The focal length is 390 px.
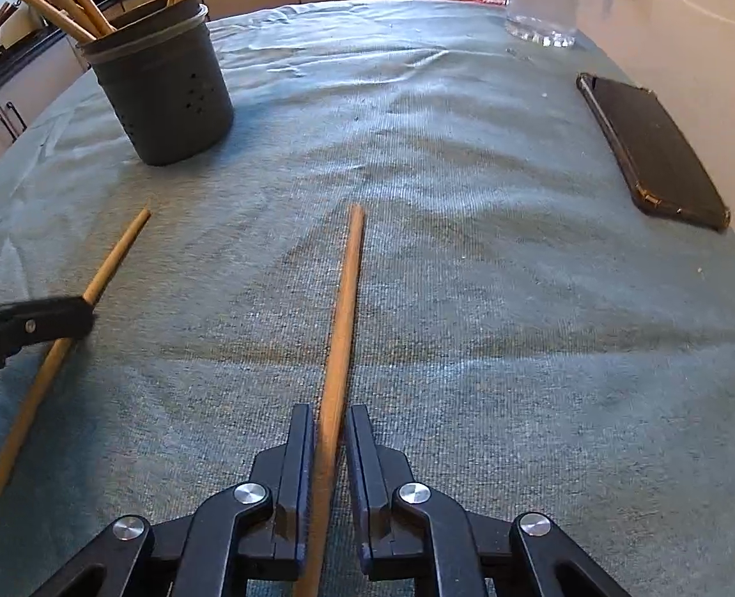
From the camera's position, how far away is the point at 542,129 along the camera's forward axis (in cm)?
21.6

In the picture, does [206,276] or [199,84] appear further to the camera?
[199,84]

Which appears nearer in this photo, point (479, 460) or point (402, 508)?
point (402, 508)

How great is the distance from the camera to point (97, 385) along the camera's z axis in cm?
13.7

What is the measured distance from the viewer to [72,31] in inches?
5.48

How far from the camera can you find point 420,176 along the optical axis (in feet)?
0.635

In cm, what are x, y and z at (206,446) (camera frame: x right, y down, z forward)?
(-5.6, 5.2, 12.3)

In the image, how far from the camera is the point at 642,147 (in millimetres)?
194

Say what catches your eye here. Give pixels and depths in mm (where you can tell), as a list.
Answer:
- holder [159, 91]: 178 mm
- black phone [651, 155]

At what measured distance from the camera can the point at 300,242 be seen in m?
0.173

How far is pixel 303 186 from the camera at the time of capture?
0.194m

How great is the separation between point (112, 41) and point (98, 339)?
6.24 inches

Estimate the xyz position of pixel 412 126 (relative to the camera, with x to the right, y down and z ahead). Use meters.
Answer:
(0.029, -0.103, 0.219)

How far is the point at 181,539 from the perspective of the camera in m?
0.062

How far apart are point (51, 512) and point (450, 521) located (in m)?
0.155

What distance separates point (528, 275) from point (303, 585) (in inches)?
5.62

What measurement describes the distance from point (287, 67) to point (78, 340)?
0.266 m

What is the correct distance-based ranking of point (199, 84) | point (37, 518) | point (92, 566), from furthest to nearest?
point (199, 84), point (37, 518), point (92, 566)
